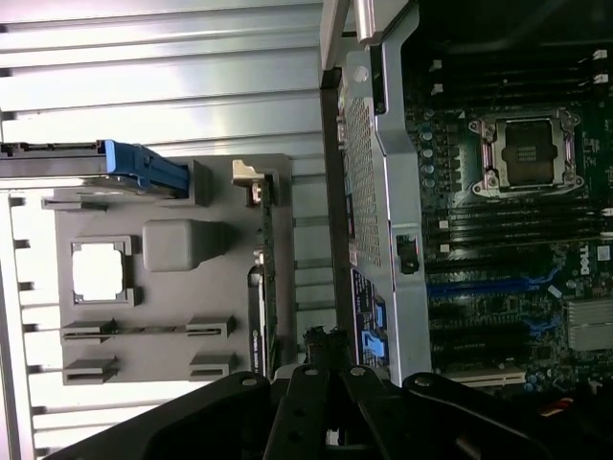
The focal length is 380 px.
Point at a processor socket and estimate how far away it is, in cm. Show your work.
Pixel: (527, 146)
Opposite edges: (481, 156), (574, 150)
Span in pixels = √((574 − 481)² + (156 − 150)²) = 93 px
Physical span ≈ 8.5 cm
Depth = focal length × physical span ÷ span in pixels = 380 × 8.5 ÷ 93 = 34.7 cm
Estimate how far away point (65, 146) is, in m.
0.196
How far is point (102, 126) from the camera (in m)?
0.350
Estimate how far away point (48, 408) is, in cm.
35.8
